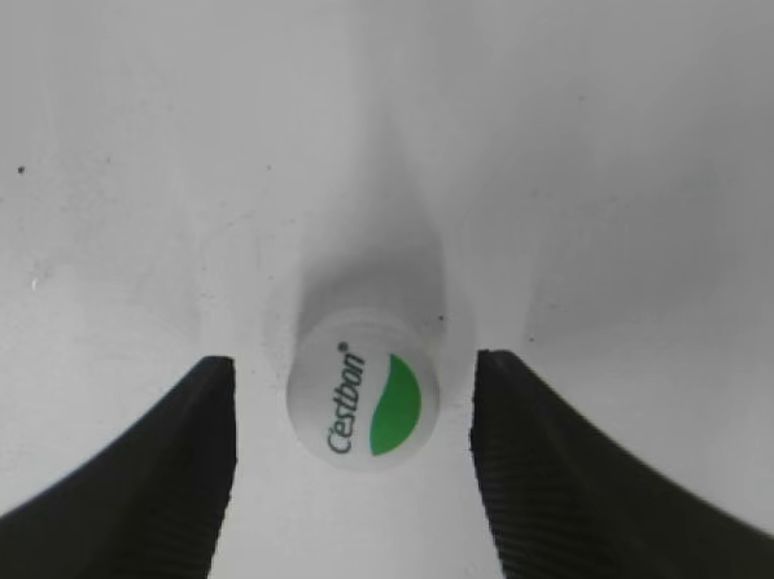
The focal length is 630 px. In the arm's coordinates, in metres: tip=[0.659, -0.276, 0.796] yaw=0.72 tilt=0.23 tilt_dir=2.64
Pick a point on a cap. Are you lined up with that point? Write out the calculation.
Cap: pixel (364, 384)
Where the gripper would land: (356, 399)
Offset right in the picture ~ 0.002 m
Offset up in the picture ~ 0.002 m
Picture right, in the arm's axes = (cos(yaw), sin(yaw)) = (cos(0.72), sin(0.72)) = (0.752, 0.659)
Picture up, in the arm's axes = (-sin(yaw), cos(yaw)) = (-0.659, 0.752)
Move = offset right * picture right + offset up * picture up = 0.002 * (0.752, 0.659) + 0.002 * (-0.659, 0.752) = (0.000, 0.003) m
Goal = tip + move = (0.659, -0.276) + (0.000, 0.003) = (0.659, -0.273) m
Distance to move = sqrt(0.000**2 + 0.003**2) = 0.003 m
Lined up (within 0.02 m)? 0.003 < 0.02, so yes
